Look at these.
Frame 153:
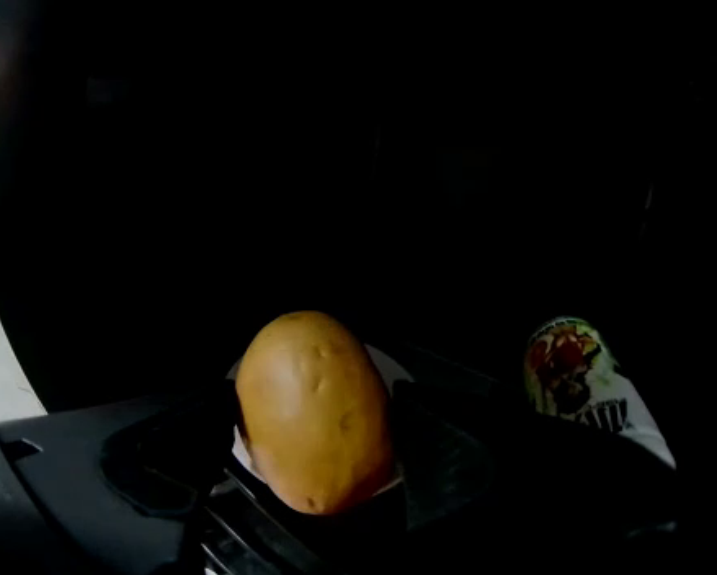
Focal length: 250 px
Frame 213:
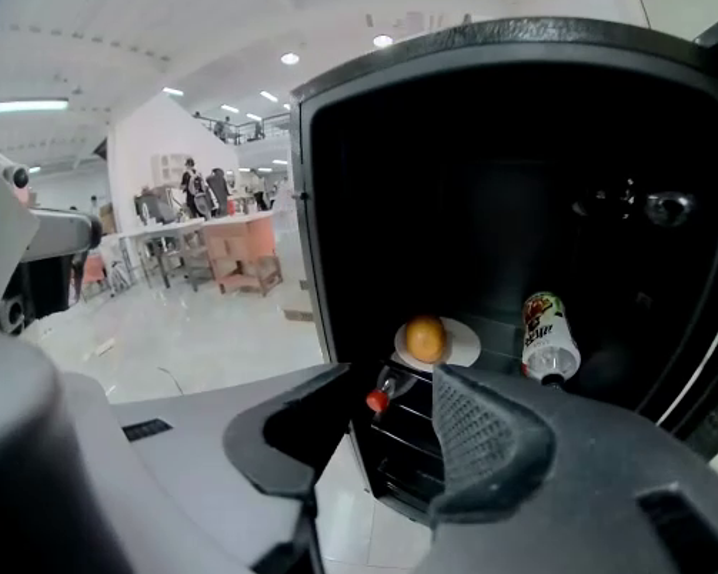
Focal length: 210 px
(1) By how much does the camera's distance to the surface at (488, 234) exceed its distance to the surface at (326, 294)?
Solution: Roughly 144 mm
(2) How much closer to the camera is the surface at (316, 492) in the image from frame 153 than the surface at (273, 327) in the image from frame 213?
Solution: 1808 mm
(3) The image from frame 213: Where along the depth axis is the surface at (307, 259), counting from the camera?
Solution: Roughly 257 mm
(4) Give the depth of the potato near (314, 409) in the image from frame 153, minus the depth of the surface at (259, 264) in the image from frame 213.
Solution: -2149 mm
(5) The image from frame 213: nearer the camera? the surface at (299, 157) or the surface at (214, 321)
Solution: The surface at (299, 157)
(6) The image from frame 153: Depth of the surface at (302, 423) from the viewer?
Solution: Roughly 75 mm
